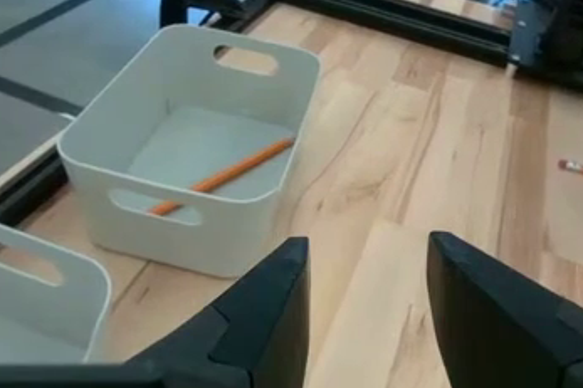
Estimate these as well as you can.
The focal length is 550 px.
how far and which way, in camera directions (left/right, up/down, forward/back), is the orange pencil at (234, 172) from the white bin at (185, 115)? Use cm. Count right and up and forward as positive. Answer in JSON. Answer: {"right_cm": 5.3, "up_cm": -5.1, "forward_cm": -5.5}
Is the gripper opening of 20 centimetres wide enough to fit around the white bin at (185, 115)? Answer in JSON. Answer: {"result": true}
